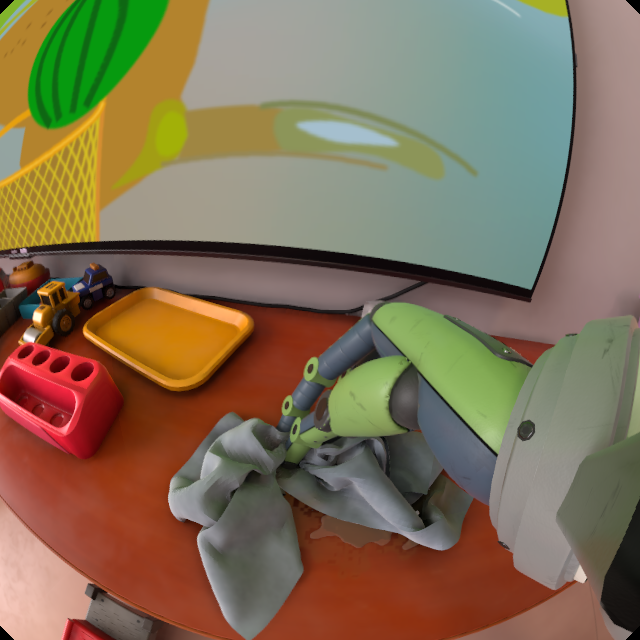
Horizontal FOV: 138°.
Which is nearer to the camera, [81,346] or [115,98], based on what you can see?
[115,98]

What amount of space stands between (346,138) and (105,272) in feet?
1.225

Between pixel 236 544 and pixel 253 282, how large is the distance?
12.01 inches

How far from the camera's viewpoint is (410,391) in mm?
74

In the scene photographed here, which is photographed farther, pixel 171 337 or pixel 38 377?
pixel 171 337

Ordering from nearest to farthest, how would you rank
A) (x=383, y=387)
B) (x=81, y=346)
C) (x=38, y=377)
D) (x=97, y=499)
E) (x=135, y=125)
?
(x=383, y=387) < (x=97, y=499) < (x=38, y=377) < (x=135, y=125) < (x=81, y=346)

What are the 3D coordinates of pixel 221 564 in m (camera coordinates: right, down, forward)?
(-0.051, 0.126, 0.089)

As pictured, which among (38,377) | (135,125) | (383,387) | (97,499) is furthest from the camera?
(135,125)

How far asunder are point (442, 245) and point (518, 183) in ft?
0.363

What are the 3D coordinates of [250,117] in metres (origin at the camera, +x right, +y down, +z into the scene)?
(-0.059, -0.173, 0.176)

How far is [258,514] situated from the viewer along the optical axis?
114mm

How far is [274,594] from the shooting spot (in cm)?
8.8

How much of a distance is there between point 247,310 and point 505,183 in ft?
1.104

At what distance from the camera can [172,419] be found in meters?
0.185

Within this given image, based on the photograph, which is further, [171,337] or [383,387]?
[171,337]

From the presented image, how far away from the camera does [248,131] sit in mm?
183

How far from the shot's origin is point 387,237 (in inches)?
9.09

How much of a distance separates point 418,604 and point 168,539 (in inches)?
6.13

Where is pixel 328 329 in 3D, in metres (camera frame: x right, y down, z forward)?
(0.010, 0.012, 0.326)

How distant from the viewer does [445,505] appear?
0.461 ft

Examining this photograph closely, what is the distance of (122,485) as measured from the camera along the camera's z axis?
0.410 ft

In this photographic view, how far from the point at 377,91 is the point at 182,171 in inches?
7.41

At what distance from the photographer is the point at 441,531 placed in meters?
0.106
